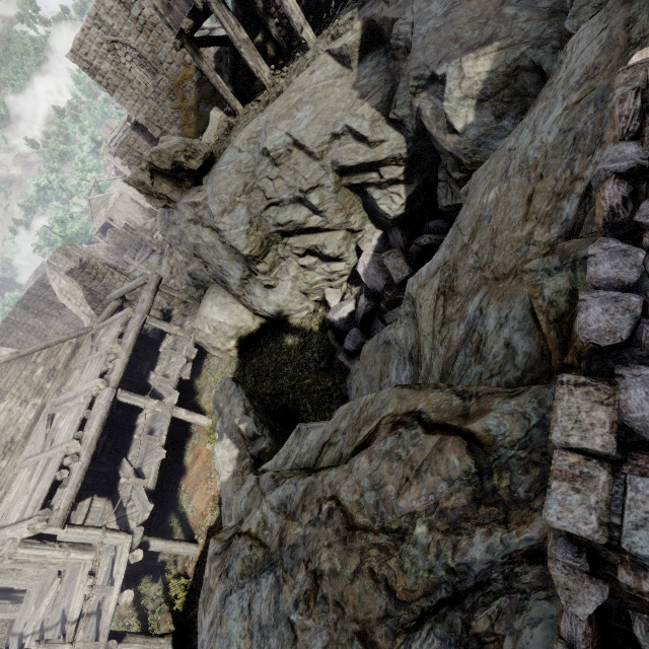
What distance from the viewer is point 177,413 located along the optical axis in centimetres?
1353

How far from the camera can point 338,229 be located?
10641mm

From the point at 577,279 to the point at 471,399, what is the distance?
960 mm

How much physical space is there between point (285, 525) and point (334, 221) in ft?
30.6

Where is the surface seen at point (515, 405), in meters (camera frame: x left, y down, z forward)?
(-1.07, 0.45, 1.82)

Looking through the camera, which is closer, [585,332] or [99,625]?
[585,332]

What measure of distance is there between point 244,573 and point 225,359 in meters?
14.3

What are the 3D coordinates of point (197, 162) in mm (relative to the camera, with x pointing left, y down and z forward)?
(4820, -6125, 12289)

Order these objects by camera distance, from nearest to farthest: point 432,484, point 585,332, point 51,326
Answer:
1. point 585,332
2. point 432,484
3. point 51,326

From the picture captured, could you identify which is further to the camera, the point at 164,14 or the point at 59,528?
the point at 164,14

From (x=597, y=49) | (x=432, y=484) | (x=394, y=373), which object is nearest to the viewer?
(x=432, y=484)

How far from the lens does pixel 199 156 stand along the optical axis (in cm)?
1219

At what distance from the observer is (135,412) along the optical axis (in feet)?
48.0

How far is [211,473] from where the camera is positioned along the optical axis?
506 inches

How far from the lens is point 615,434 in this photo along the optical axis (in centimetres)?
87

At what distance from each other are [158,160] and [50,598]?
52.8ft

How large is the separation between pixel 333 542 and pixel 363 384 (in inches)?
220

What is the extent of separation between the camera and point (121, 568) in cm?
947

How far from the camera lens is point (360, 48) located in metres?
9.10

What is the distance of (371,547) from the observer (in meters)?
1.90

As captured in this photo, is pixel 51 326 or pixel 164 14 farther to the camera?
pixel 51 326

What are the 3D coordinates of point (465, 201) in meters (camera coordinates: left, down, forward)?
(-1.93, -1.68, 4.44)

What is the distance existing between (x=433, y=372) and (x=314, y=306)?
31.8 feet
